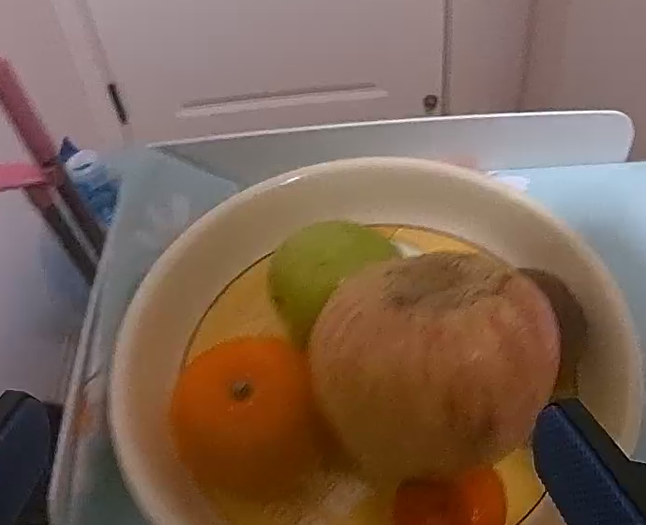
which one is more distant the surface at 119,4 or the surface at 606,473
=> That would be the surface at 119,4.
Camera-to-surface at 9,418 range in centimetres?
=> Its depth is about 9.2 cm.
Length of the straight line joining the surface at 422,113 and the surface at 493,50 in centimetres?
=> roughly 23.3 cm
